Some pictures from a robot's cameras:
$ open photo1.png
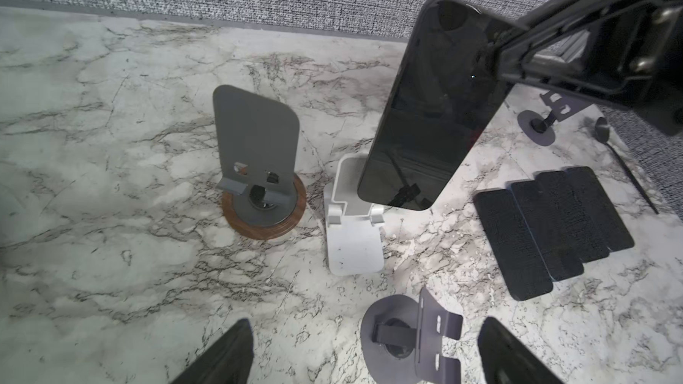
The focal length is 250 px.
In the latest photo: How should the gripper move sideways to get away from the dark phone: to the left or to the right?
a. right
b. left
b.
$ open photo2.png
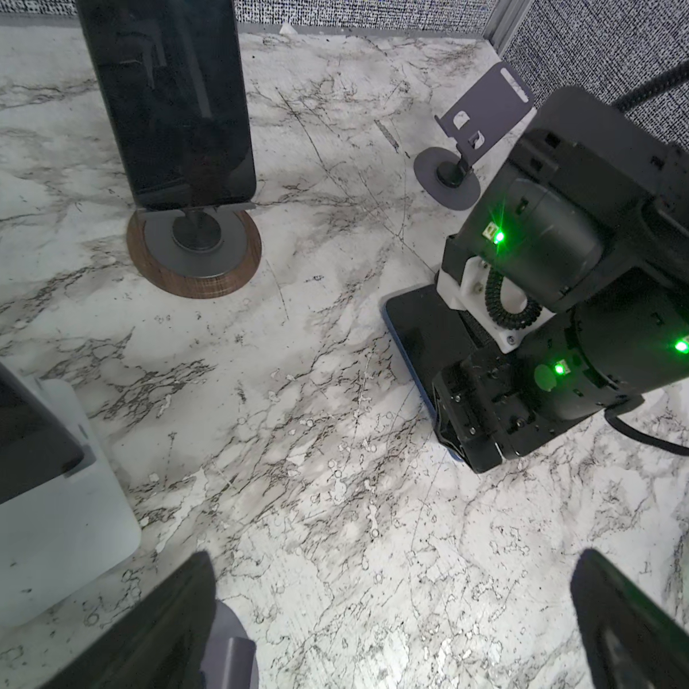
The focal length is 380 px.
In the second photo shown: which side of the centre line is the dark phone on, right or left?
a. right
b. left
b.
